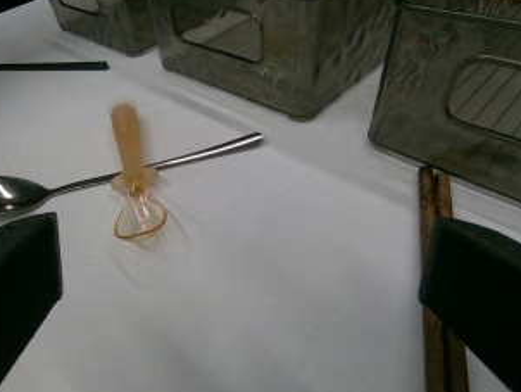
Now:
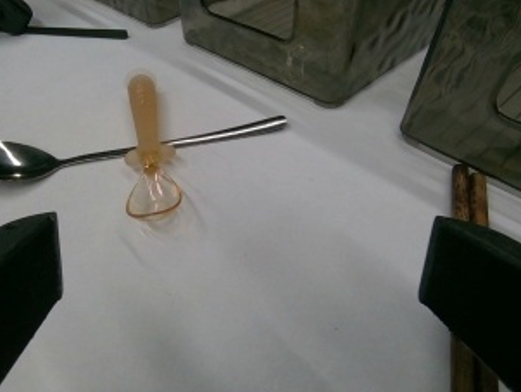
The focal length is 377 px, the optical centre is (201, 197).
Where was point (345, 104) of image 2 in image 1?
[317, 117]
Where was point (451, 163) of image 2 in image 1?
[417, 165]
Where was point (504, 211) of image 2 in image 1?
[468, 207]
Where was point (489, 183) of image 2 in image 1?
[452, 182]
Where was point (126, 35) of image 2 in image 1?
[107, 66]
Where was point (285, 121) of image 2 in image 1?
[261, 137]
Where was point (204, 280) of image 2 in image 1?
[192, 294]
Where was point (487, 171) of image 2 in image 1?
[450, 171]
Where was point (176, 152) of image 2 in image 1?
[160, 174]
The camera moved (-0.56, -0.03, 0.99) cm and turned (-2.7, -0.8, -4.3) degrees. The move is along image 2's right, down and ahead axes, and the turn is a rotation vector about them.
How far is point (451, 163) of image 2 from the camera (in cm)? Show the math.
Same point in image 1: (417, 165)
Lens distortion: small
Without the rotation = (417, 165) rotated by (2.7, 0.8, 4.3) degrees = (427, 163)
Parallax in x = 427 - 451 = -24 px
Pixels from centre = 427 - 201 = 226 px
Depth = (focal length * move right - pixels from centre * move ahead) / parallax = (377 * (-0.56) - 226 * 0.99) / (-24) = (-211.12 - 223.74) / (-24) = -434.86 / (-24) = 18.1 cm
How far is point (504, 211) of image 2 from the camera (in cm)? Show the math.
Same point in image 1: (468, 207)
Lens distortion: small
Without the rotation = (468, 207) rotated by (2.7, 0.8, 4.3) degrees = (475, 210)
Parallax in x = 475 - 504 = -29 px
Pixels from centre = 475 - 201 = 274 px
Depth = (focal length * move right - pixels from centre * move ahead) / parallax = (377 * (-0.56) - 274 * 0.99) / (-29) = (-211.12 - 271.26) / (-29) = -482.38 / (-29) = 16.6 cm
